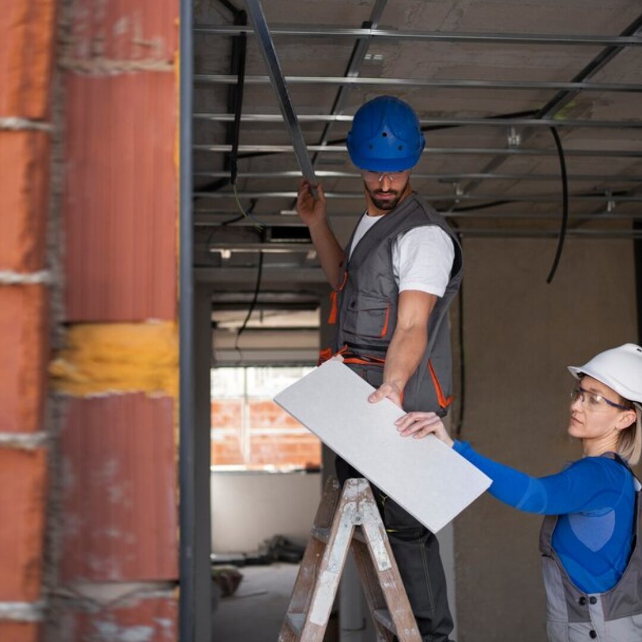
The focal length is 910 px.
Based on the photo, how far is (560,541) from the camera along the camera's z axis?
233cm

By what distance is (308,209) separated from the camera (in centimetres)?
303

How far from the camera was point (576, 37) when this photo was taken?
2594 millimetres

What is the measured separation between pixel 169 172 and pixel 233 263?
470 centimetres

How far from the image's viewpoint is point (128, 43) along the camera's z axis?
1030 mm

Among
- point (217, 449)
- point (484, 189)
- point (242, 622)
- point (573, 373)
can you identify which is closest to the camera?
point (573, 373)

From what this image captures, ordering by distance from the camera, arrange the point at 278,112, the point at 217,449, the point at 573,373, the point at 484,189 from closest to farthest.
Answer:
the point at 573,373 < the point at 278,112 < the point at 484,189 < the point at 217,449

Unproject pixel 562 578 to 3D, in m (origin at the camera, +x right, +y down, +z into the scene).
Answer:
(0.61, 0.65, 2.29)

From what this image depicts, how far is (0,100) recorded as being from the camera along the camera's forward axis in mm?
944

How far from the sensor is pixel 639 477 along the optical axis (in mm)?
5625

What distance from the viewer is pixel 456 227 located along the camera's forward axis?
535 centimetres

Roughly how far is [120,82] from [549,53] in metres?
2.36

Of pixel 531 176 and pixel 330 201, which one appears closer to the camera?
pixel 531 176

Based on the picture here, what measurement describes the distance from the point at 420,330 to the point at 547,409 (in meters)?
3.38

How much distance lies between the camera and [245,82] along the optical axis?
302cm

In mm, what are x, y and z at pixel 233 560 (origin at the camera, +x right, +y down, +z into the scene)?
(-1075, 2954, 11250)

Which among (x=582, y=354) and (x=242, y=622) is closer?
(x=582, y=354)

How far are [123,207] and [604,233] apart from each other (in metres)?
4.23

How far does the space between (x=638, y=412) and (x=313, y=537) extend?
3.07ft

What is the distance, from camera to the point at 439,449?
195 centimetres

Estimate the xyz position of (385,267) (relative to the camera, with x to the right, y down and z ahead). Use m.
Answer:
(0.18, -0.15, 2.51)

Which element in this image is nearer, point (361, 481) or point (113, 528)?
point (113, 528)

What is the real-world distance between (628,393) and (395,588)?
78 centimetres
